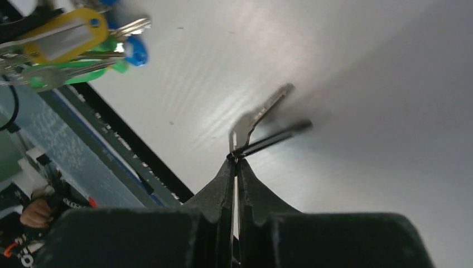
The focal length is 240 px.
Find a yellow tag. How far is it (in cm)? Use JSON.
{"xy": [56, 48], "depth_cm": 14.8}
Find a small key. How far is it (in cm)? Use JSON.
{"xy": [133, 28], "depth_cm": 15.7}
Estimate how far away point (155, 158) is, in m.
0.285
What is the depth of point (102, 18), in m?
0.152
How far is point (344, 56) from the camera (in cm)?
9.9
